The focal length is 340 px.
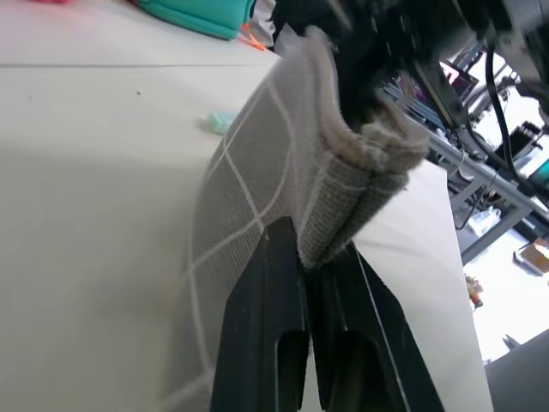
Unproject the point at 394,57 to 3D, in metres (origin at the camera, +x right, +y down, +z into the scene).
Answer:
(0.059, -0.073, 0.163)

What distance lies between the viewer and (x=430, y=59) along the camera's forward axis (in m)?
0.164

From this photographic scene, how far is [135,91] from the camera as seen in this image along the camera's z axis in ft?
0.970

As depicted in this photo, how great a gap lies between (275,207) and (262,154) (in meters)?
0.027

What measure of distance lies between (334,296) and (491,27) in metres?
0.153

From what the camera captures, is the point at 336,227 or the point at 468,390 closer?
the point at 336,227

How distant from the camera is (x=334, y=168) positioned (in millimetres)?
58

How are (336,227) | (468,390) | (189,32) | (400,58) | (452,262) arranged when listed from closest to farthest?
(336,227)
(400,58)
(468,390)
(452,262)
(189,32)

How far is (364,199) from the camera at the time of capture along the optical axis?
6.0 cm

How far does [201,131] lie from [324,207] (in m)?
0.256

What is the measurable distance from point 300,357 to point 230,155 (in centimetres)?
10.6

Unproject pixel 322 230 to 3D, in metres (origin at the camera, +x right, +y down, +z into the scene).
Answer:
(0.009, 0.004, 0.064)

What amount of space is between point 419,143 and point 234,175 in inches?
3.60

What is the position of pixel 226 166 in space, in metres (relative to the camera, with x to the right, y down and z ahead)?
(-0.020, -0.018, 0.151)

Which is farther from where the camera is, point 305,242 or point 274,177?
point 274,177

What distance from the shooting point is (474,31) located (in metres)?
0.152

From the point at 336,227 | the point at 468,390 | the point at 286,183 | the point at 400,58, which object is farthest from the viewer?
the point at 468,390

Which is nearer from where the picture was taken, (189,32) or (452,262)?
(452,262)

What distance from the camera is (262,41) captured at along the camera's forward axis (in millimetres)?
731

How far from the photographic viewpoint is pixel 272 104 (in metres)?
0.131

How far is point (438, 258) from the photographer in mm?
343

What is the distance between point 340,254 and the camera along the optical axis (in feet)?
0.225

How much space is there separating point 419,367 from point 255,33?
777 millimetres
